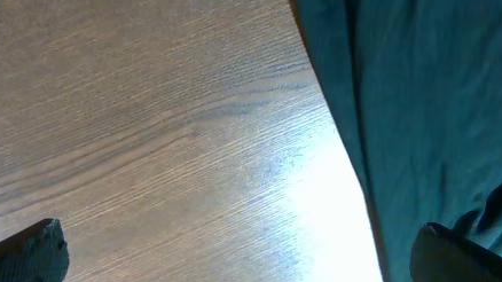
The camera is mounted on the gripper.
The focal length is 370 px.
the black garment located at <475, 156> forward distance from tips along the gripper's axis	8.5 inches
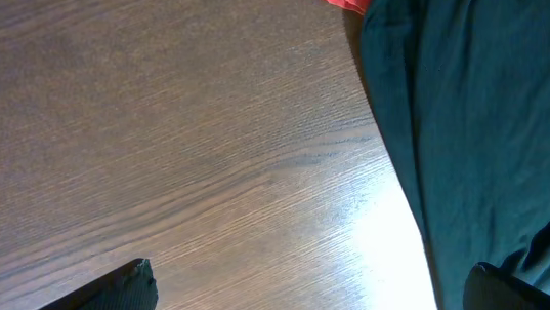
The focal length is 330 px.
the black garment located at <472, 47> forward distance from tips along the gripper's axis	9.4 inches
